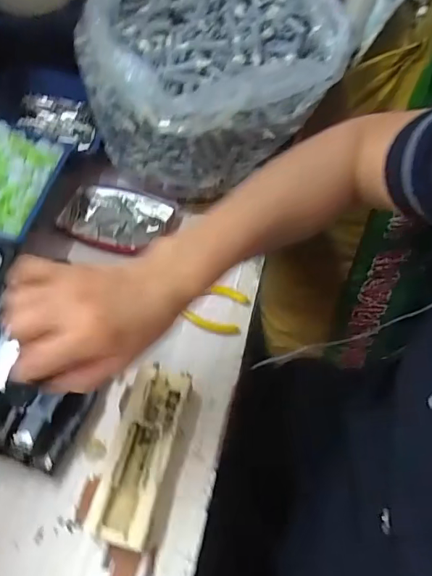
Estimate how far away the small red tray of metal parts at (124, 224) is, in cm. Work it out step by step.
Opposite edges: (64, 206), (167, 234)
Physical size ~ 11.6 cm
Apparent size = sqrt((167 - 64)**2 + (234 - 206)**2) = 107 px
Focal length ~ 490 px
Depth = focal length * physical size / apparent size = 490 * 11.6 / 107 = 53.1 cm
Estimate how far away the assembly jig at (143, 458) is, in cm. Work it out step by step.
Opposite edges: (160, 367), (108, 546)
Physical size ~ 15.1 cm
Apparent size = sqrt((160 - 108)**2 + (546 - 367)**2) = 186 px
Depth = focal length * physical size / apparent size = 490 * 15.1 / 186 = 39.8 cm
